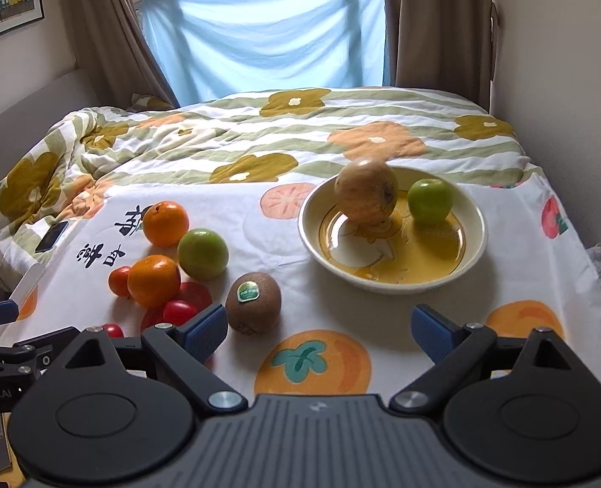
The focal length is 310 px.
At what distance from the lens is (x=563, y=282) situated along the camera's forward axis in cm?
24.0

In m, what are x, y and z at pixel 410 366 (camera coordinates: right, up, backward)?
(0.088, -0.100, -0.232)

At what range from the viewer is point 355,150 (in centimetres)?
85.6

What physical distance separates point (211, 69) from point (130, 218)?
1.429 metres

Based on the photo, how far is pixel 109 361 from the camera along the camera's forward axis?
0.067 metres

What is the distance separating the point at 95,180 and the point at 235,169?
0.618m

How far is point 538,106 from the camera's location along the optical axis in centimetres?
82.4

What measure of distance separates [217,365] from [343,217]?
0.703ft

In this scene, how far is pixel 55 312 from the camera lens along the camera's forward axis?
311 millimetres

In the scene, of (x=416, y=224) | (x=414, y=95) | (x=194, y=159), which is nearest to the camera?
(x=416, y=224)

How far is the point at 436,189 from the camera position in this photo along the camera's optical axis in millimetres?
314

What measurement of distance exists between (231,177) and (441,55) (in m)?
1.158

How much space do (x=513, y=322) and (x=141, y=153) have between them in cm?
123.9

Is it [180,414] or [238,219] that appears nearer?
[180,414]

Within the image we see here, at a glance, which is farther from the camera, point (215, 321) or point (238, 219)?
point (238, 219)

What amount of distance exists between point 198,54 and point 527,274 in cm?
178.0

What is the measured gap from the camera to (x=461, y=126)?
36.18 inches

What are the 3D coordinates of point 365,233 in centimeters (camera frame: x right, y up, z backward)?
(7.1, 1.1, -34.4)

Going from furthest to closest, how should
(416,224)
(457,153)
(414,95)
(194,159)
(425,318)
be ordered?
(414,95)
(194,159)
(457,153)
(416,224)
(425,318)

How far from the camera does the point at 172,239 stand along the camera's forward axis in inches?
14.23

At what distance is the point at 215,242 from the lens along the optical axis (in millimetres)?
312

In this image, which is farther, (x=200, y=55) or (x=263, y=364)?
(x=200, y=55)

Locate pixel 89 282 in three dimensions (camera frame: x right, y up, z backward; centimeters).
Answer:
(-27.8, -5.3, -34.7)
